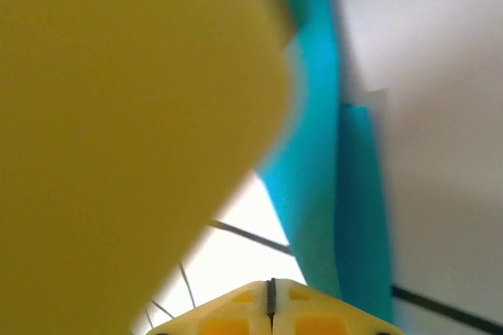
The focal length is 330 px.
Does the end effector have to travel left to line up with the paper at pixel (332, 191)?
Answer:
no
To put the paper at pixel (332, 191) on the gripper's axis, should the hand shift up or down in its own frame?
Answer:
up
